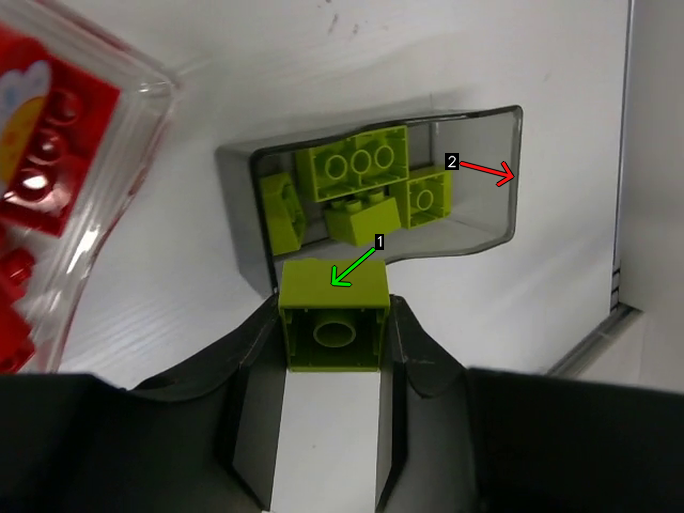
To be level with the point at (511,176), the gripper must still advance 11.3 cm.
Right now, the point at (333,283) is 2.1 cm from the gripper tips.
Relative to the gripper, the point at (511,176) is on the right.
